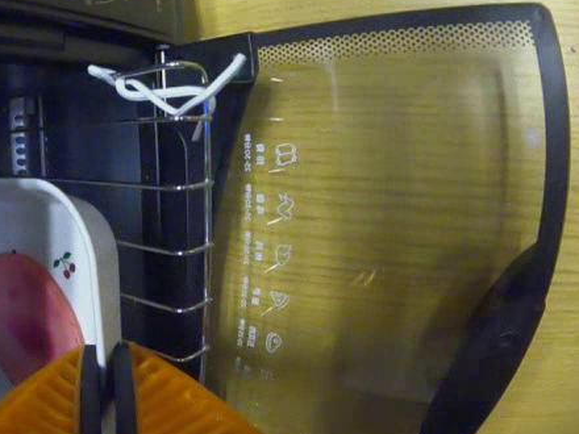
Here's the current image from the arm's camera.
- What distance separates the point at (355, 150) from the camera?
- 6.7 inches.
- Which one is more distant from the lens: the point at (198, 1) or the point at (188, 144)?
- The point at (198, 1).
- What is the distance between the camera and the point at (421, 94)?
- 6.1 inches.
